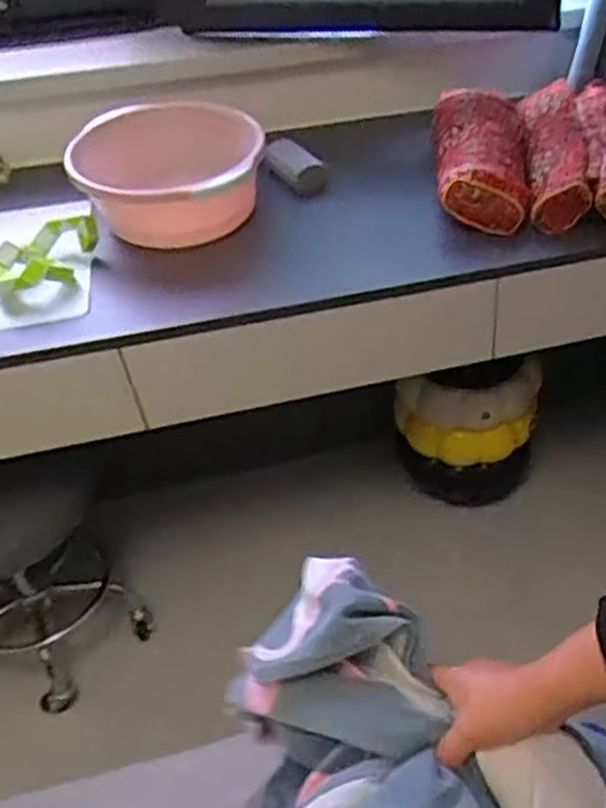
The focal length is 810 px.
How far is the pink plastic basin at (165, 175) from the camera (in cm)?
114.3
